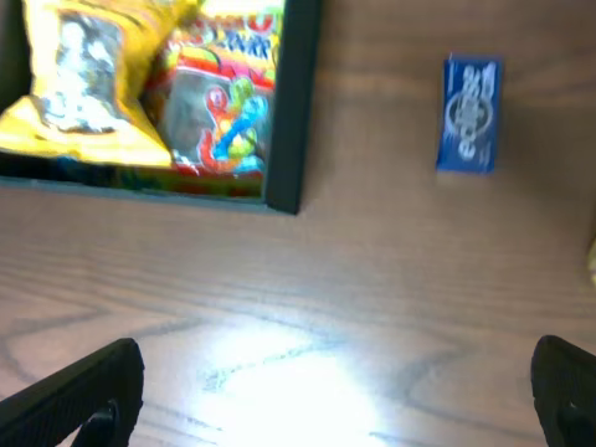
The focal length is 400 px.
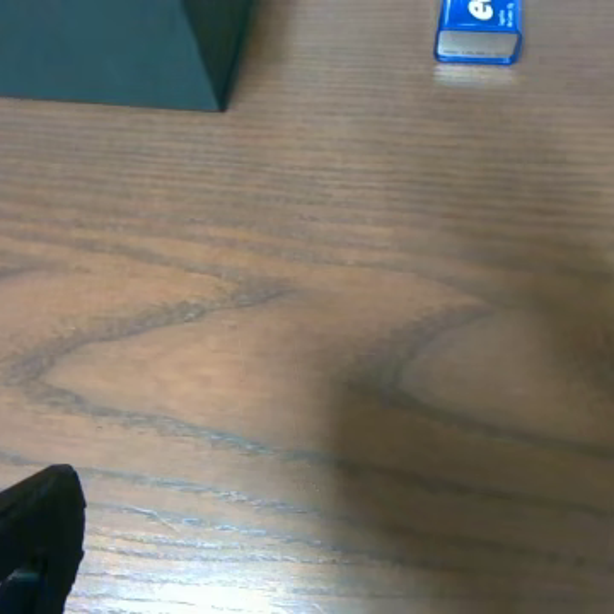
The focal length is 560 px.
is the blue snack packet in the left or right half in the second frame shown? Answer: Right
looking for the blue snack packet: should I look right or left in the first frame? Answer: Right
